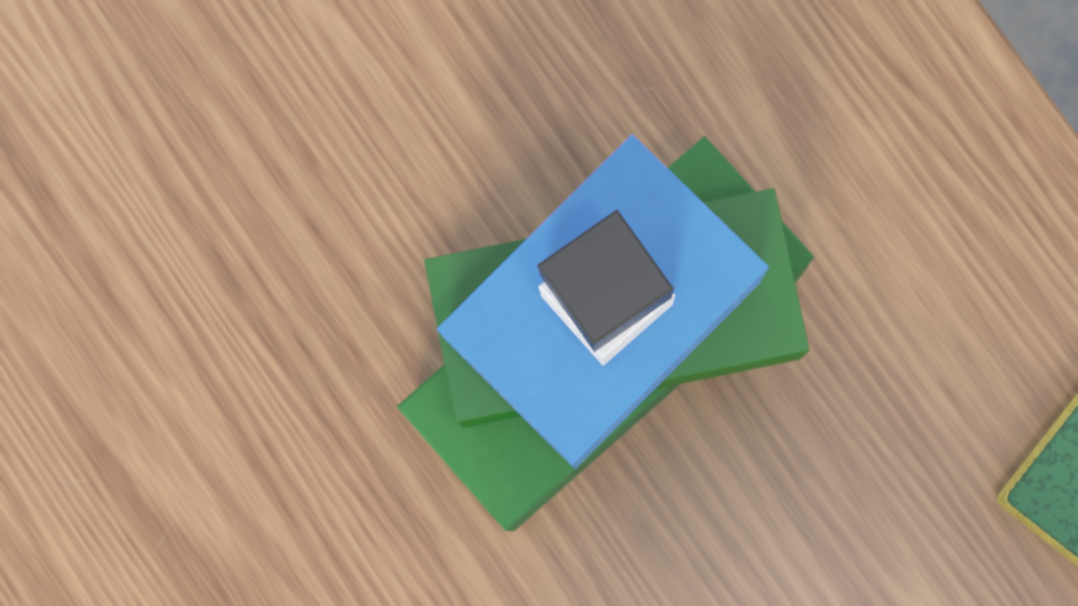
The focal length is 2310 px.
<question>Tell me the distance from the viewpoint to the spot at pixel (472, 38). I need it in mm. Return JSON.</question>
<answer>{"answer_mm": 923}</answer>
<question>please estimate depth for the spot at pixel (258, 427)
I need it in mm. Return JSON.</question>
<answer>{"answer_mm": 910}</answer>
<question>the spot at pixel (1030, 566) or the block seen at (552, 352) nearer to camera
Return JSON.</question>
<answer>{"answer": "block seen at (552, 352)"}</answer>
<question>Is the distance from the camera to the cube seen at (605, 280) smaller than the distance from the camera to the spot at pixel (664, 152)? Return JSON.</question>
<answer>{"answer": true}</answer>
